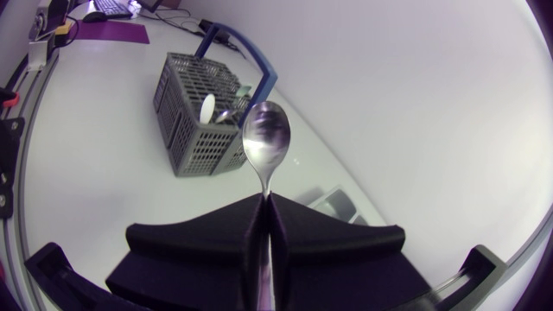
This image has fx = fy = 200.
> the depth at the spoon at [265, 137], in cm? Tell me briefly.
The distance between the lens and the spoon at [265, 137] is 11.4 cm.
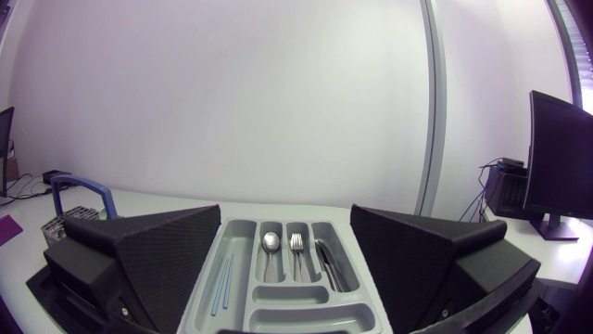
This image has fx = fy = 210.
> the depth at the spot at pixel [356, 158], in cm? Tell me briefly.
The distance between the lens and the spot at pixel [356, 158] is 82.1 cm.
